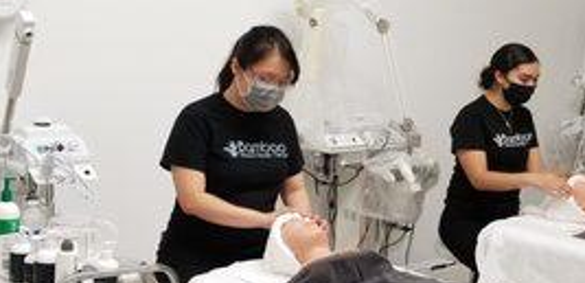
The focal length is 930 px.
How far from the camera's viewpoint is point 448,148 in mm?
4606

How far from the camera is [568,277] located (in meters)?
3.01

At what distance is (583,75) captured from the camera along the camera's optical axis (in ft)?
15.8

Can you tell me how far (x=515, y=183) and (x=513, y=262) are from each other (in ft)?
1.20

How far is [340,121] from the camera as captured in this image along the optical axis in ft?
12.8

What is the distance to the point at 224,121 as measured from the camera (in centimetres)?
264

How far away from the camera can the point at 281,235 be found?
2.44 meters

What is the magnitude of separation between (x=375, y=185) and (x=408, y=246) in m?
0.71

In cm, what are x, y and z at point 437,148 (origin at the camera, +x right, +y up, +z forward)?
(69, -3, 454)

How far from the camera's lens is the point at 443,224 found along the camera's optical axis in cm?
358

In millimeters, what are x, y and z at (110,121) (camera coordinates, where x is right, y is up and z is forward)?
(-650, 71, 3294)

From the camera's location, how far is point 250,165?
2659 millimetres

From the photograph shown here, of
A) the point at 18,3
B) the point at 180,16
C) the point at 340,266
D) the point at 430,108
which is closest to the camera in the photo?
the point at 340,266

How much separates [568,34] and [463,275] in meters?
1.44

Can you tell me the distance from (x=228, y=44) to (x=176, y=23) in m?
0.28

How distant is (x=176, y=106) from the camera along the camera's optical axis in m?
3.48

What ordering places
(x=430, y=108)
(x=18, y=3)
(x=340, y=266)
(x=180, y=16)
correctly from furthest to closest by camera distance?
(x=430, y=108) → (x=180, y=16) → (x=18, y=3) → (x=340, y=266)

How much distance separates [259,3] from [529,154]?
1.19 meters

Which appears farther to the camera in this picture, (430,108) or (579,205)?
(430,108)

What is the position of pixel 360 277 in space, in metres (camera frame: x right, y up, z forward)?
(0.17, -0.35, 2.41)

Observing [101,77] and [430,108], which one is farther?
[430,108]

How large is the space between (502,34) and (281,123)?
2.27 metres

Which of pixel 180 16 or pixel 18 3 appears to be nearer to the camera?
pixel 18 3
